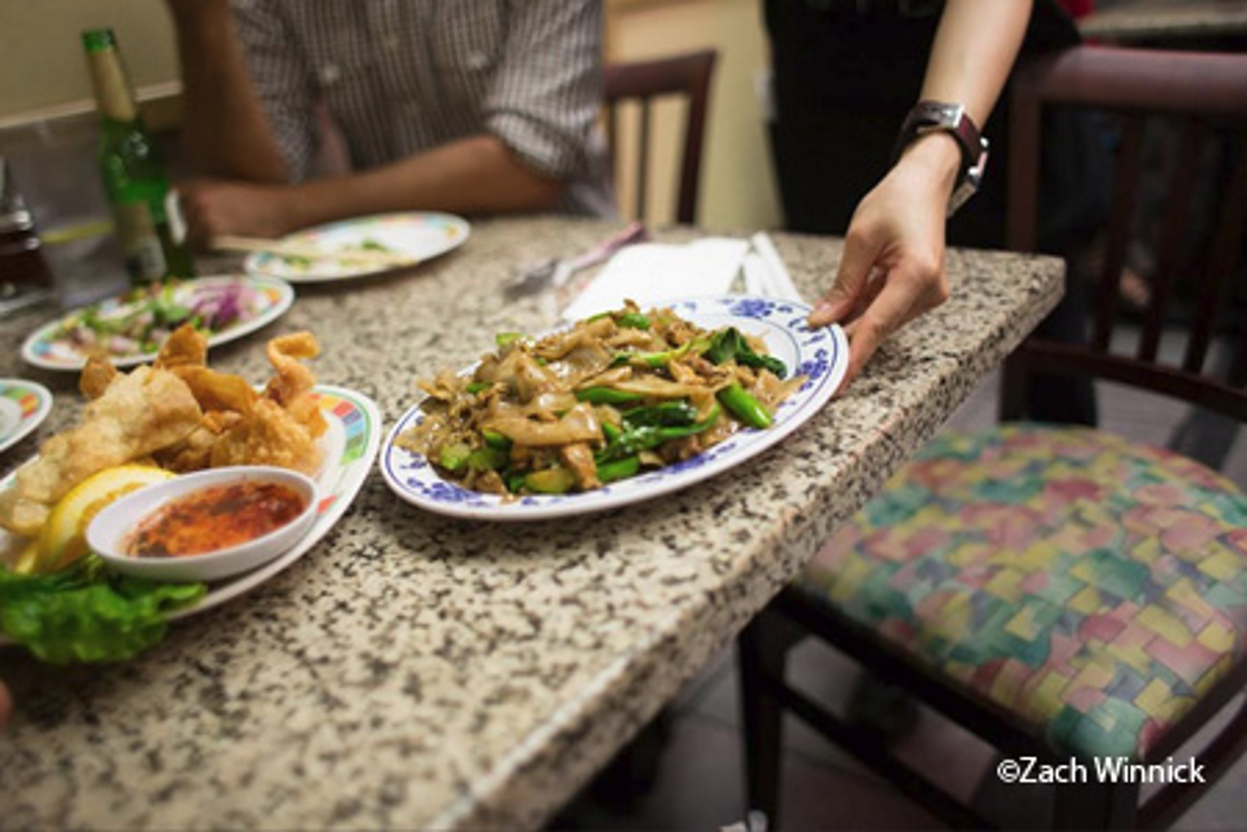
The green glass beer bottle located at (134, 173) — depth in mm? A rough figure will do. 941
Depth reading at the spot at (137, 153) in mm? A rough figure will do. 935
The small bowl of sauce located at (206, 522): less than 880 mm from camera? yes
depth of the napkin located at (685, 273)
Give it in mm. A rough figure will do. 781
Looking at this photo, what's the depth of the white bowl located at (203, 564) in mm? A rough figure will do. 462
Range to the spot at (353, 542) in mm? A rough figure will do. 528
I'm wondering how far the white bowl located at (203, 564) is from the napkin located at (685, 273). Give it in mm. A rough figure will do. 424
